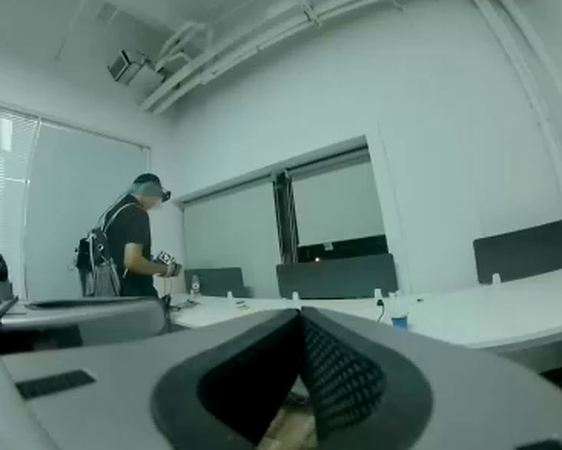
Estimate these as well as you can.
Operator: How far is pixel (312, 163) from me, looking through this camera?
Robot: 1736 mm
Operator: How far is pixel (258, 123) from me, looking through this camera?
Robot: 1830 mm
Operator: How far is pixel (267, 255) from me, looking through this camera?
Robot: 1915 mm
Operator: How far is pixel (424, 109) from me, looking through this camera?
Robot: 1152 mm
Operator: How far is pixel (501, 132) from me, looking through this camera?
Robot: 917 mm
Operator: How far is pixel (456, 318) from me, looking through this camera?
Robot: 722 mm
